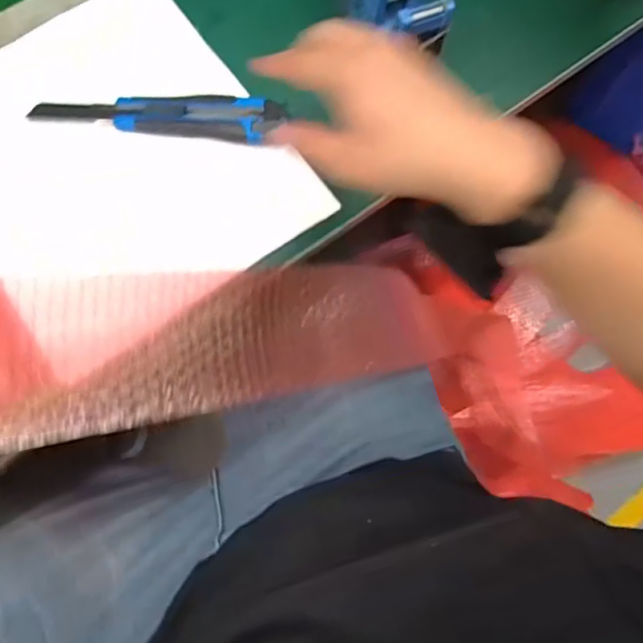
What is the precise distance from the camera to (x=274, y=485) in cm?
49.8

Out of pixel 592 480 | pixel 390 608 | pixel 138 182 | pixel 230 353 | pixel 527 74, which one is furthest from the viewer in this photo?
pixel 592 480

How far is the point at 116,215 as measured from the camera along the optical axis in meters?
0.452

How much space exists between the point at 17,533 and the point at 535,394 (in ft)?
2.766

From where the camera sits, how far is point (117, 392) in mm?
350

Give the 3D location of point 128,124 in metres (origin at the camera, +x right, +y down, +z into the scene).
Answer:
(-0.158, -0.162, 0.431)

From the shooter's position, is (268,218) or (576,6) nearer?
(268,218)

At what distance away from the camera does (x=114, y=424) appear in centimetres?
34.6

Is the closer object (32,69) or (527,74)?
(32,69)

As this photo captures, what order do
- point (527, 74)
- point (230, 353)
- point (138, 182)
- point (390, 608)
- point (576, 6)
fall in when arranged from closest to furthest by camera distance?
point (390, 608) < point (230, 353) < point (138, 182) < point (576, 6) < point (527, 74)

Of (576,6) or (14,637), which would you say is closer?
(14,637)

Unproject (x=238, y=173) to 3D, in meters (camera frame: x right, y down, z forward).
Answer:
(-0.069, -0.122, 0.444)

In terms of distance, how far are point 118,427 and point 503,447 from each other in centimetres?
80.7

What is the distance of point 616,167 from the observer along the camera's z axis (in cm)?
120.2

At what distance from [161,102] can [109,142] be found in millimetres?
54

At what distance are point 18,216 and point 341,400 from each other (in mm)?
323

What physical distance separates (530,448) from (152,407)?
788 millimetres

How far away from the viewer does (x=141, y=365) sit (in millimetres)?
362

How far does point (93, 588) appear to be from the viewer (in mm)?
485

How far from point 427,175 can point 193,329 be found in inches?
7.45

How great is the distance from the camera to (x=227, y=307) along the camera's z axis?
40.3cm

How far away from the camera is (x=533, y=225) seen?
12.11 inches

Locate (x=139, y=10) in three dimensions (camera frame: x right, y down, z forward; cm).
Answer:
(-16.5, -28.1, 46.8)
